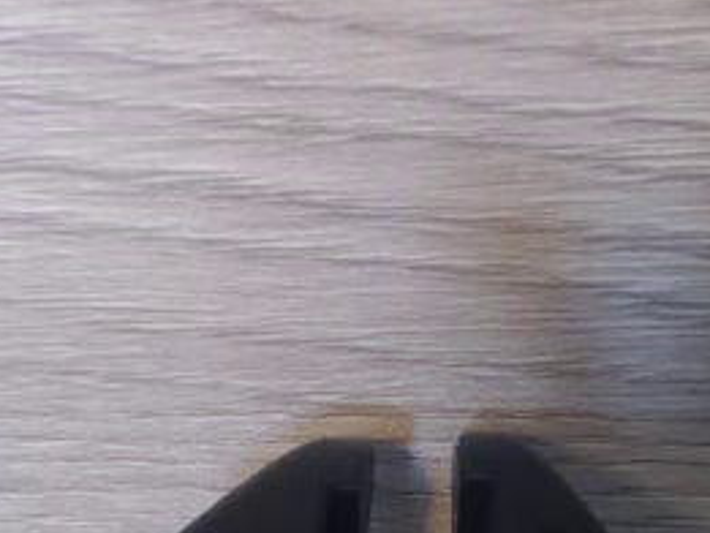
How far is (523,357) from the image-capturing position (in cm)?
11.4

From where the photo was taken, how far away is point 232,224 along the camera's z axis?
0.365 feet

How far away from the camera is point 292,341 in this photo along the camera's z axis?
0.363 feet

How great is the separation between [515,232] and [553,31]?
0.023 m

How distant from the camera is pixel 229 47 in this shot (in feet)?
0.371

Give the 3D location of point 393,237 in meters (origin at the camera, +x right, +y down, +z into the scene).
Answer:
(0.004, -0.003, 0.113)

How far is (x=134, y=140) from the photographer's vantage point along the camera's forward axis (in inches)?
4.37

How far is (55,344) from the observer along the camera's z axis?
109 mm

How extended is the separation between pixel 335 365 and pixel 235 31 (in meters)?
0.040

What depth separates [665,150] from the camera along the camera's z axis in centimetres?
11.6

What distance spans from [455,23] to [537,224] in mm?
25

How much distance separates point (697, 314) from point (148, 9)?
7.4 centimetres

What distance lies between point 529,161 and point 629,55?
1.7 cm

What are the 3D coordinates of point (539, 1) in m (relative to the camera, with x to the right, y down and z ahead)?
(0.021, -0.030, 0.116)

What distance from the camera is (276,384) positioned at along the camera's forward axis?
0.361ft

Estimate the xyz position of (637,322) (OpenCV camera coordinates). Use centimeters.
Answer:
(3.4, 0.7, 11.5)

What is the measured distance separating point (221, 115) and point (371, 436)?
0.042 meters

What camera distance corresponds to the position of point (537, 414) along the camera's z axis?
0.114m
